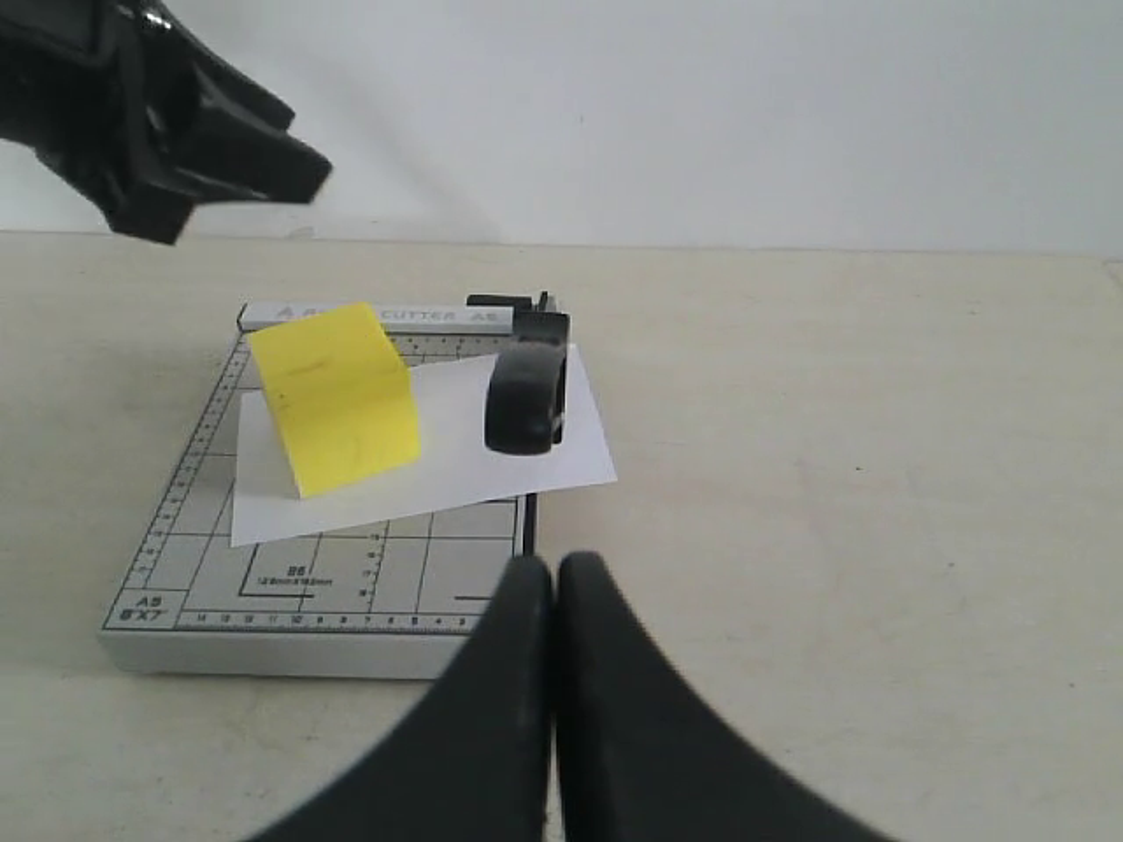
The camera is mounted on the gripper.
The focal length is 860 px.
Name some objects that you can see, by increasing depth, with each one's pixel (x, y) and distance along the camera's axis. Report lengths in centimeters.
paper cutter: [399, 599]; 38.1 cm
yellow cube: [337, 392]; 39.7 cm
white paper sheet: [455, 469]; 43.8 cm

